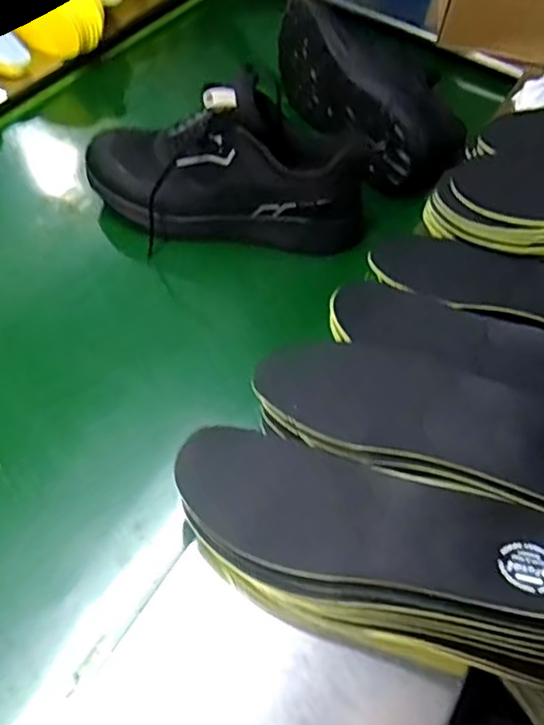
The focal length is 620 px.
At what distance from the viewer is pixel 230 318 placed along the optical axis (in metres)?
0.689

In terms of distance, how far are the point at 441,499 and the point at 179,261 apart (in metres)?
0.418

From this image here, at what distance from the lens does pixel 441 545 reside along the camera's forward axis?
1.486 ft

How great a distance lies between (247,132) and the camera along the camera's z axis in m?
0.658

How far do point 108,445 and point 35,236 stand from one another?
292 mm

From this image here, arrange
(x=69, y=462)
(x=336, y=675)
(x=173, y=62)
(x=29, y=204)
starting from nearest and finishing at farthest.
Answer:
(x=336, y=675), (x=69, y=462), (x=29, y=204), (x=173, y=62)

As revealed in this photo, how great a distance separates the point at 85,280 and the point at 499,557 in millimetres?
511

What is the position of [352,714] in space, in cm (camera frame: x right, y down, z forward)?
(5.9, 26.0, 45.3)

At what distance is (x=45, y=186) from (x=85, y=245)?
0.367ft

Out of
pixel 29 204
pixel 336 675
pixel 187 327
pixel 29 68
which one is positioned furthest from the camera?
pixel 29 68

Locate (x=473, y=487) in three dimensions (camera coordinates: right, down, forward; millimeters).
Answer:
(152, 95, 468)

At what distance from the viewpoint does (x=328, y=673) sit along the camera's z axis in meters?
0.464

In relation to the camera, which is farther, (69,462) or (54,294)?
(54,294)

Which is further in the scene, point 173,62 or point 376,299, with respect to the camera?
point 173,62

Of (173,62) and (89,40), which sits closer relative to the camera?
(89,40)

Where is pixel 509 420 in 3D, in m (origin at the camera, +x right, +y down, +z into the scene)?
(0.191, 0.047, 0.500)

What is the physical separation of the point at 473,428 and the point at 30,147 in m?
0.665

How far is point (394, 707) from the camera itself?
45.6 centimetres

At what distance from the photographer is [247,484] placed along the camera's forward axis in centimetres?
48.5

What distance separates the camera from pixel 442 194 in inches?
27.12

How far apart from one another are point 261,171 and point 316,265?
12.4 cm

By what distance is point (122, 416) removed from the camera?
61.3cm

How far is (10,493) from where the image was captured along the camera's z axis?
559 mm
